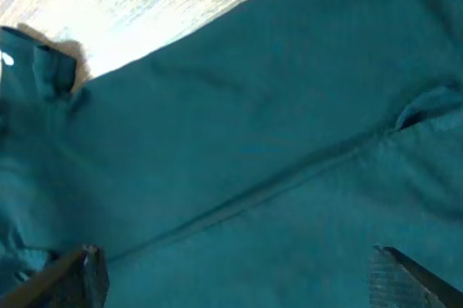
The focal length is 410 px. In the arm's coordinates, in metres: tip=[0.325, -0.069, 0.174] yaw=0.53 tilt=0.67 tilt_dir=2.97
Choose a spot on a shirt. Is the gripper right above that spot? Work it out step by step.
Shirt: pixel (253, 130)
Where the gripper would land: (392, 170)
Error right in the picture: about -0.100 m
Error up in the picture: about 0.021 m
Picture right, in the arm's axes = (cos(yaw), sin(yaw)) = (cos(0.53), sin(0.53)) = (0.863, 0.506)
Picture up, in the arm's axes = (-sin(yaw), cos(yaw)) = (-0.506, 0.863)
Move = error right * picture right + error up * picture up = -0.100 * (0.863, 0.506) + 0.021 * (-0.506, 0.863) = (-0.097, -0.032) m
New position = tip + move = (0.325, -0.069) + (-0.097, -0.032) = (0.228, -0.101) m
Length of the move = sqrt((-0.097)^2 + (-0.032)^2) = 0.102 m
Lined up (within 0.02 m)? 0.102 >= 0.02, so no
